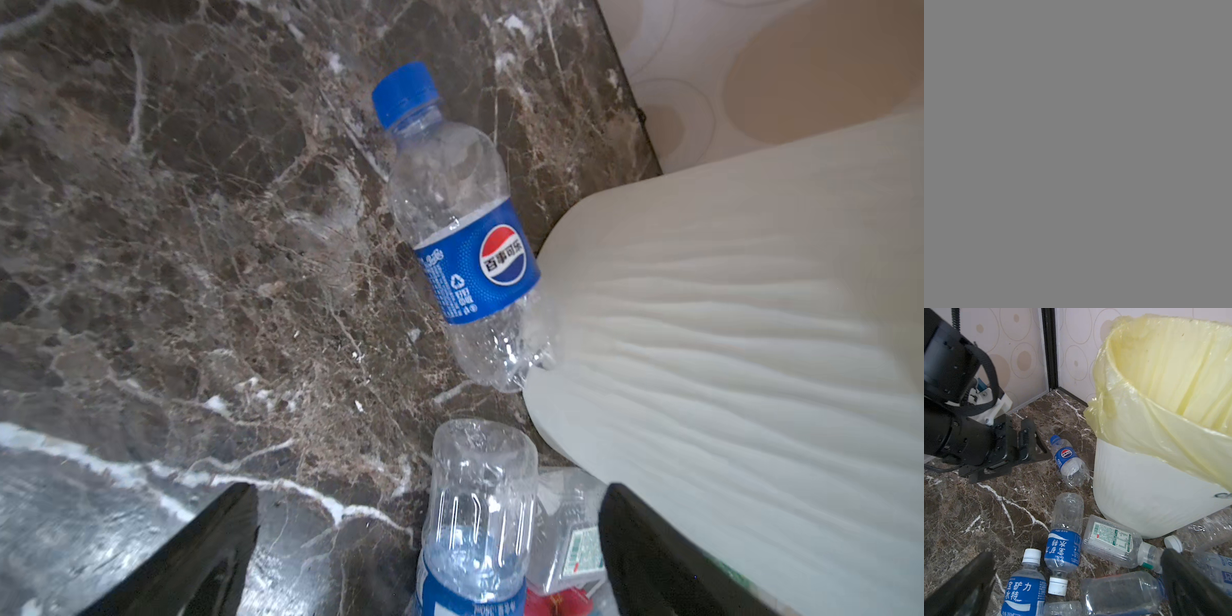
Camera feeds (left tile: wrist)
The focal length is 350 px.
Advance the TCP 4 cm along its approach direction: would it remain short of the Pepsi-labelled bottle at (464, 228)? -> yes
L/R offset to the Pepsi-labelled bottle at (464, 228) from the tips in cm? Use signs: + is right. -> 1.9
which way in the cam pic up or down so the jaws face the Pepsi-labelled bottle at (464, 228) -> up
